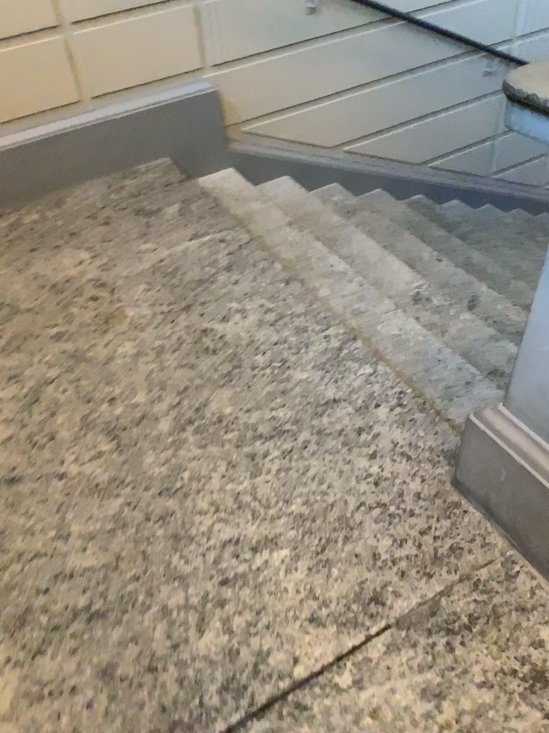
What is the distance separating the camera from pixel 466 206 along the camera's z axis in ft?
13.9

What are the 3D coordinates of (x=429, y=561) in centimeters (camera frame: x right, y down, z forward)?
(36, 46, 140)

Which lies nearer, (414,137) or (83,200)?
(83,200)

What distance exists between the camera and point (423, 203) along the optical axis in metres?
3.95

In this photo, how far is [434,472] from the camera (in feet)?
5.14

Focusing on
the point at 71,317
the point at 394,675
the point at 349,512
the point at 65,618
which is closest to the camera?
the point at 394,675

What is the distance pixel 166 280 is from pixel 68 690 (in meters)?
1.41

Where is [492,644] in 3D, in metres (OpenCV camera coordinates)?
(0.45, 0.59, 1.26)

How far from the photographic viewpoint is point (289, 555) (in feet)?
4.71

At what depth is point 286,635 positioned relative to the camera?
1303 millimetres

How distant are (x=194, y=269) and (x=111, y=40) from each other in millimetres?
1141

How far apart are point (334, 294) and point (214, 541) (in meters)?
1.15

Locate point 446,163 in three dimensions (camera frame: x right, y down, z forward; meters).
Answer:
(1.14, -1.29, 4.02)

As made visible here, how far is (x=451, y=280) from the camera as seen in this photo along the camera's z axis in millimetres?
2895

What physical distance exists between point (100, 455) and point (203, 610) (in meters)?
0.55

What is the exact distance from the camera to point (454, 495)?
151 cm

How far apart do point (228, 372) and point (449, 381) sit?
73cm

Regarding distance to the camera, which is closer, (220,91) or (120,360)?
(120,360)

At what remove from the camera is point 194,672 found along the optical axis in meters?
1.26

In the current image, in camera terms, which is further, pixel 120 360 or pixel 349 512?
pixel 120 360

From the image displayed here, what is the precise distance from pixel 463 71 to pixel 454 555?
3.22m

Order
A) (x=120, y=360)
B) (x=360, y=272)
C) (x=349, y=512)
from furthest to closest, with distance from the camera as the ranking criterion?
(x=360, y=272), (x=120, y=360), (x=349, y=512)

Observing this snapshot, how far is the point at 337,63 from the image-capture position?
321 cm
